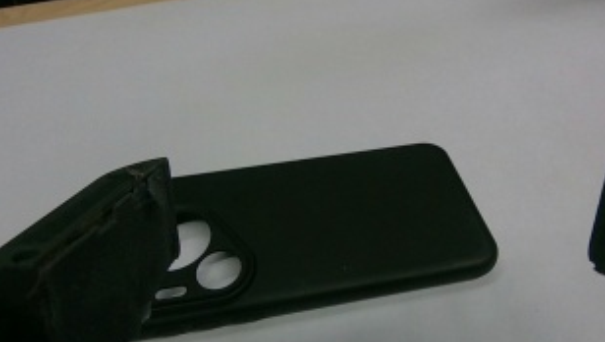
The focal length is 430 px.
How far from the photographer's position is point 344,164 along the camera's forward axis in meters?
0.210

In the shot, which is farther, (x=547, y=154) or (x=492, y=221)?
(x=547, y=154)

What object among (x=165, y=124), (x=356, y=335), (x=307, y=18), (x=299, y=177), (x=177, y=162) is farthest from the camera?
(x=307, y=18)

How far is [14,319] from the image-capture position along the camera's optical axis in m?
0.061

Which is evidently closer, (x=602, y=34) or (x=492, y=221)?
(x=492, y=221)

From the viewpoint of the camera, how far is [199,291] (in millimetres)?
166

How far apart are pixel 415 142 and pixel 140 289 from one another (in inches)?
7.12

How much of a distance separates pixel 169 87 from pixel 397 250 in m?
0.187

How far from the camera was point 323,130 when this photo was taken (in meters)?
0.244

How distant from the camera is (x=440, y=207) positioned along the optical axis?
0.187m

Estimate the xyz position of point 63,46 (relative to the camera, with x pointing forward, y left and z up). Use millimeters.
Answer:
(331, 176, 93)

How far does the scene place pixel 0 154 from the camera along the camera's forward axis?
24.8cm

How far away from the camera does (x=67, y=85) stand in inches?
11.51

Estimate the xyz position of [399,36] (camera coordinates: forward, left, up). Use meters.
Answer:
(0.315, -0.074, 0.102)

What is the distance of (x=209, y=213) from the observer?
19.2 cm

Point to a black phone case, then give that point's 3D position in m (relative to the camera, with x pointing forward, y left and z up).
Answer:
(340, 221), at (0.186, -0.017, -0.022)

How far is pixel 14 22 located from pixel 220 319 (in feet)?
1.214

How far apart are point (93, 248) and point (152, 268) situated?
1.7 cm
